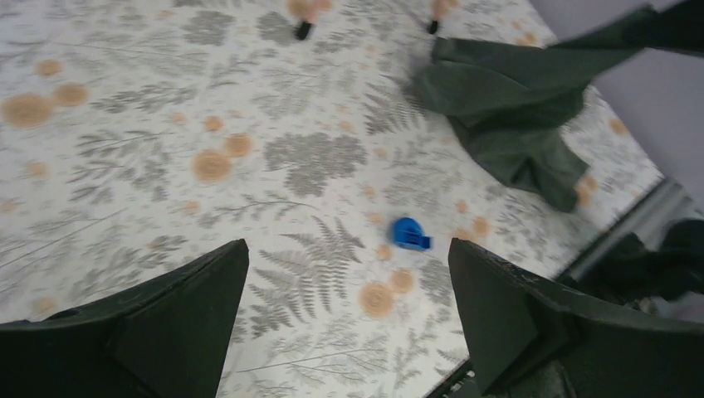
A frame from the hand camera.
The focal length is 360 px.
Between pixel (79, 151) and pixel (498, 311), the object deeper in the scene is pixel (79, 151).
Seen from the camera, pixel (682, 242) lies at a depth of 423mm.
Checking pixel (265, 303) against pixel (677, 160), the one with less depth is pixel (265, 303).
